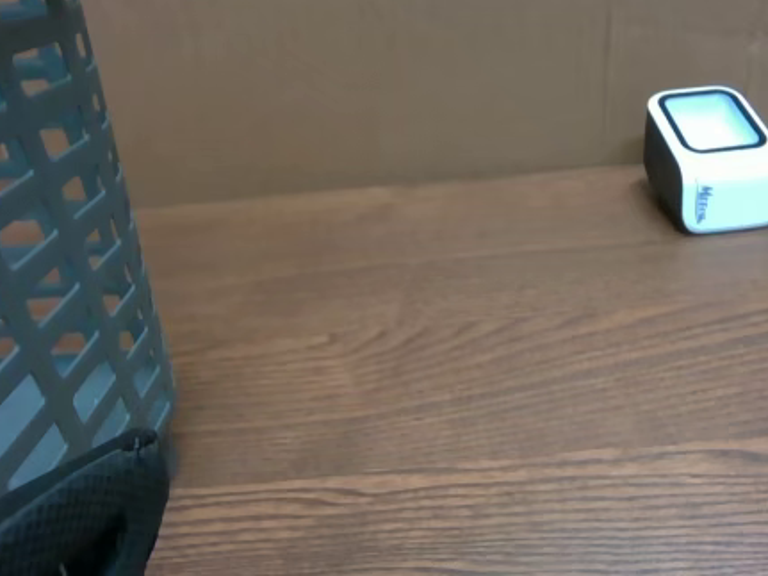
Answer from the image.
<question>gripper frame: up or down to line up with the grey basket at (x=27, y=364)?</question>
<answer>down</answer>
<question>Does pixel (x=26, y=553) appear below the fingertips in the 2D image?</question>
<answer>yes</answer>
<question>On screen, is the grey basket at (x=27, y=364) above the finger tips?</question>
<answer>yes</answer>
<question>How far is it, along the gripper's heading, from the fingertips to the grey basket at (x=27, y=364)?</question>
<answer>0.084 metres</answer>
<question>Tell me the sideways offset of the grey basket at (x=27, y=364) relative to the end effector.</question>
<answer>left: 0.143 metres</answer>
